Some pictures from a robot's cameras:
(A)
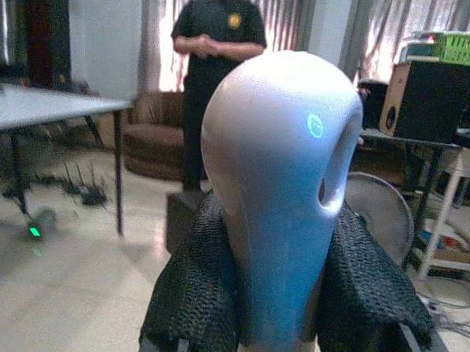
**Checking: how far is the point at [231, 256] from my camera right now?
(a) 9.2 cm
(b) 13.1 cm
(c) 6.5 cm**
c

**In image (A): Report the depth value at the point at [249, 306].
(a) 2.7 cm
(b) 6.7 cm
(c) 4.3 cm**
b

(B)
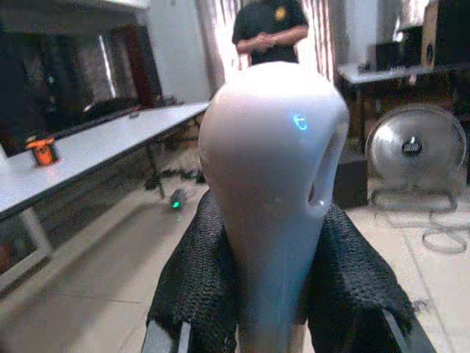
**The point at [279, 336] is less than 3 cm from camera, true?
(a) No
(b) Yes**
a

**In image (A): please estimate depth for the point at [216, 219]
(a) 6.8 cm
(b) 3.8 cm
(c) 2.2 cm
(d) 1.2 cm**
a

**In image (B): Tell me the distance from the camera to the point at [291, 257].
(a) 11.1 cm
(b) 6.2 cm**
b

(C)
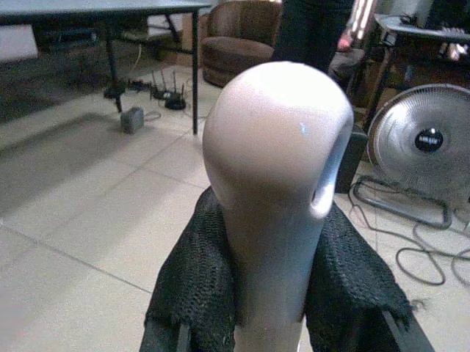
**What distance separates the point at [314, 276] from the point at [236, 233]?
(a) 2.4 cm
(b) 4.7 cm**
a

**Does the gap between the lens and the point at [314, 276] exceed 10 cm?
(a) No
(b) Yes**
a

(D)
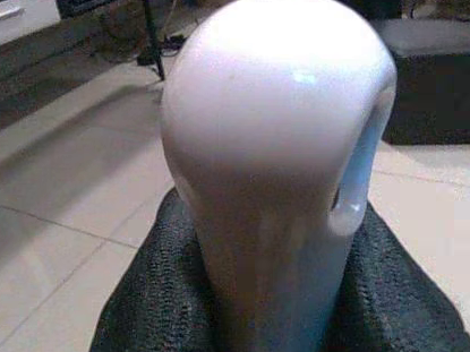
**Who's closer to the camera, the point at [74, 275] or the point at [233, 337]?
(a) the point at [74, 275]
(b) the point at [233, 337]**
b

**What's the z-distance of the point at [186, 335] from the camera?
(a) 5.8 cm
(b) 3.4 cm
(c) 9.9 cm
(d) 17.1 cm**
a

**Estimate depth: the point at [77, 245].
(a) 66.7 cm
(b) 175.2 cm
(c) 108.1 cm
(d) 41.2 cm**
c

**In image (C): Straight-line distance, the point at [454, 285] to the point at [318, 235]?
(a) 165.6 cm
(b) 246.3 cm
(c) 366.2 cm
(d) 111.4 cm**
d

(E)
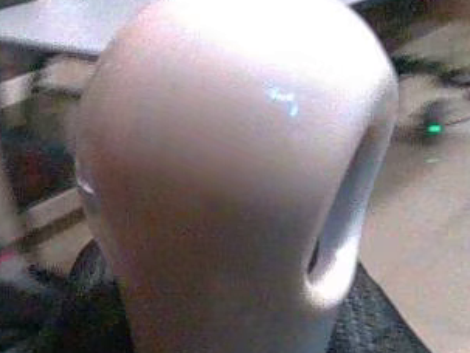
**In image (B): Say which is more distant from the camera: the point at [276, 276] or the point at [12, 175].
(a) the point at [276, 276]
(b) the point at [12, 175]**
b

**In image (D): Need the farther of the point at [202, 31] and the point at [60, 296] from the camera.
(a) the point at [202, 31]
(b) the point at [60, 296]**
b

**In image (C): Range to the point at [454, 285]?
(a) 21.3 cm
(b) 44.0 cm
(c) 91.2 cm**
c

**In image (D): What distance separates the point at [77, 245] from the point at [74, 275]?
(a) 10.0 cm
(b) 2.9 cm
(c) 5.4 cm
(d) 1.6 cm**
a

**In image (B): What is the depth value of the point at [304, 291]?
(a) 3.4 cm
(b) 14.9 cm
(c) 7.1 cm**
c

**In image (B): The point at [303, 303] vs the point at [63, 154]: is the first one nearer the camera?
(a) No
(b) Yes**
b

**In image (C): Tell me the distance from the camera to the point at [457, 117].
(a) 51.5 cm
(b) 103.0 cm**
b

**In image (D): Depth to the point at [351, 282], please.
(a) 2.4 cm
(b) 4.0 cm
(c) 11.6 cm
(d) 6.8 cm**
d

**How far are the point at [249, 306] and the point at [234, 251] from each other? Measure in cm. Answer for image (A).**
1.3 cm

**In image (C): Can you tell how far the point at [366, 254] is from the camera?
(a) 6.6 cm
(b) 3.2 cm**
a

